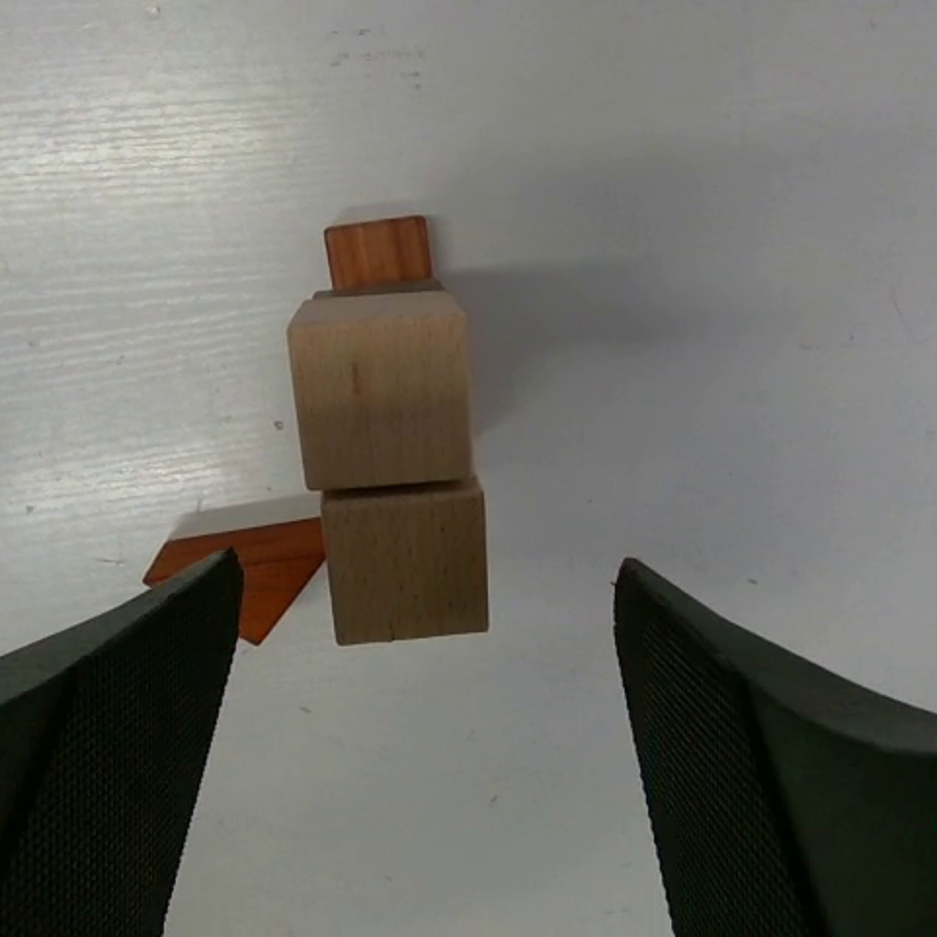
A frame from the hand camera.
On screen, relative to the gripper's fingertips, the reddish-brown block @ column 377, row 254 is higher.
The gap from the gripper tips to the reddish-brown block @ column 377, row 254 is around 4.3 in.
